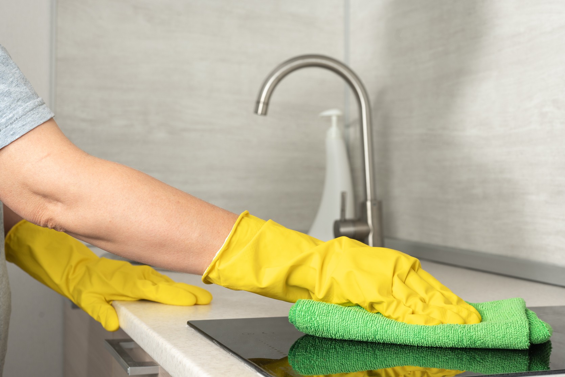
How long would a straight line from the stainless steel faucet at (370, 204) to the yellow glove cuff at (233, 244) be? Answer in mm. The distance is about 640 millimetres.
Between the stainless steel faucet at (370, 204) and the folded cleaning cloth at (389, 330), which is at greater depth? Looks like the stainless steel faucet.
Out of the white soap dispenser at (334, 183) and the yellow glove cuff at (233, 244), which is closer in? The yellow glove cuff, by the look of it.
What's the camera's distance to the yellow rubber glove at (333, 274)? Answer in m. 0.832 metres.
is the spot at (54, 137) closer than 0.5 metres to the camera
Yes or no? No.
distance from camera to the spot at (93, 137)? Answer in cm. Estimated at 152.5 centimetres.
